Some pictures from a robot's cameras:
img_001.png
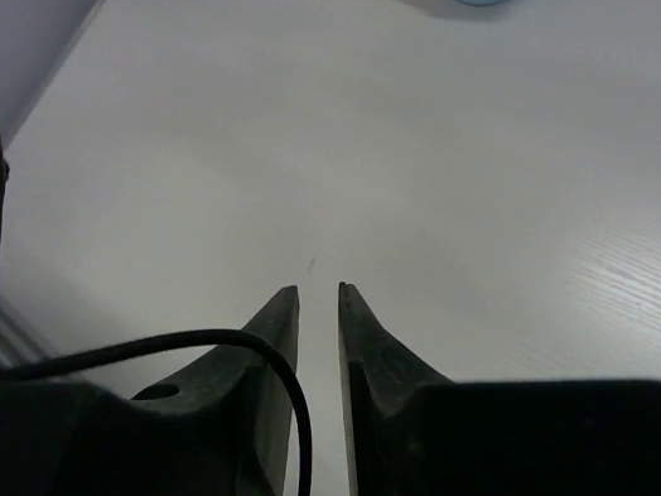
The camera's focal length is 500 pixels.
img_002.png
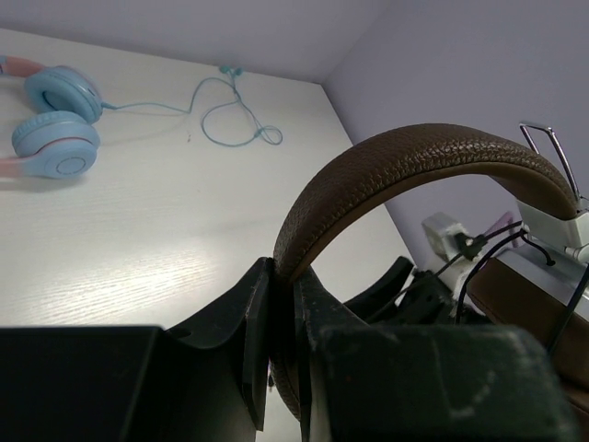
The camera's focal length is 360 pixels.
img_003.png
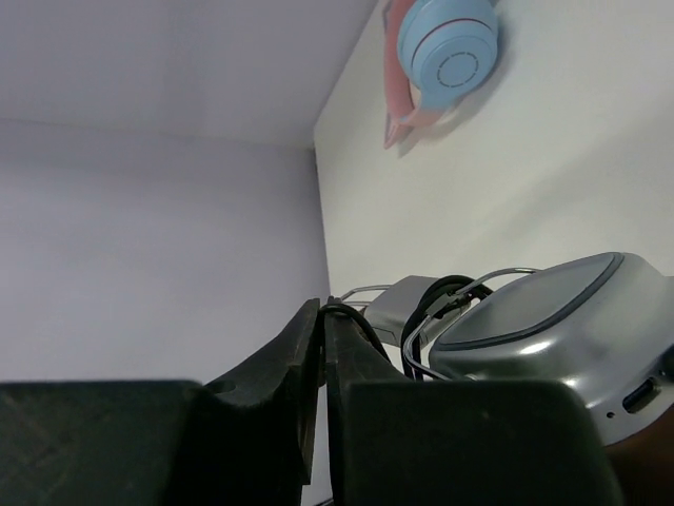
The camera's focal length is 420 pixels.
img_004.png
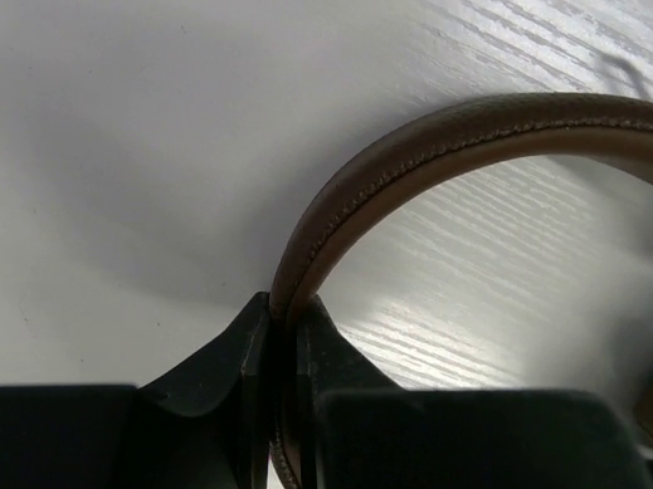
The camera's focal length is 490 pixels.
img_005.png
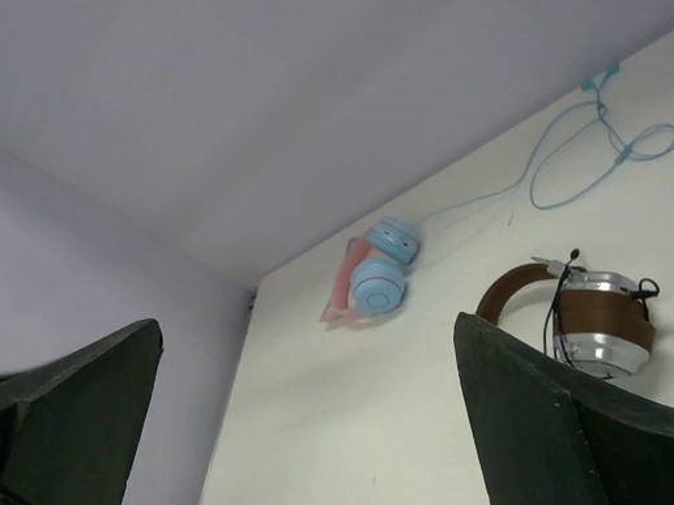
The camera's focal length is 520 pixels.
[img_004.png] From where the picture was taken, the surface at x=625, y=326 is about 149 millimeters away.
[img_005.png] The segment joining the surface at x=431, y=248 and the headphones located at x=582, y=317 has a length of 349 millimeters.
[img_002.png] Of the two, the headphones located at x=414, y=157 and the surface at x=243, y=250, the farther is the surface at x=243, y=250.
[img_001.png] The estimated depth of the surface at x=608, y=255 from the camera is 312 millimeters.
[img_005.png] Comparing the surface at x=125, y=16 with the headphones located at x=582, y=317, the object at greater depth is the surface at x=125, y=16.
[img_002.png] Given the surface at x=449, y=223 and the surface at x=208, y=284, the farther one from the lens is the surface at x=208, y=284.
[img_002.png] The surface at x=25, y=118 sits 467 millimeters from the camera.
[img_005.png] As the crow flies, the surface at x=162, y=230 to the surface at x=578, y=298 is 887 millimeters.
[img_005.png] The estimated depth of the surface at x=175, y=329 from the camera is 1086 millimeters.
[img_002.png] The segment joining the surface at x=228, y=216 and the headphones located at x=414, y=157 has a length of 506 millimeters.
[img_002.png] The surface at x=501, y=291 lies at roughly 172 millimeters from the camera.
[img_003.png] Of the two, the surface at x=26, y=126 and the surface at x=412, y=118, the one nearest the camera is the surface at x=412, y=118.
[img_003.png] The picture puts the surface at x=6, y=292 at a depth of 613 millimeters.
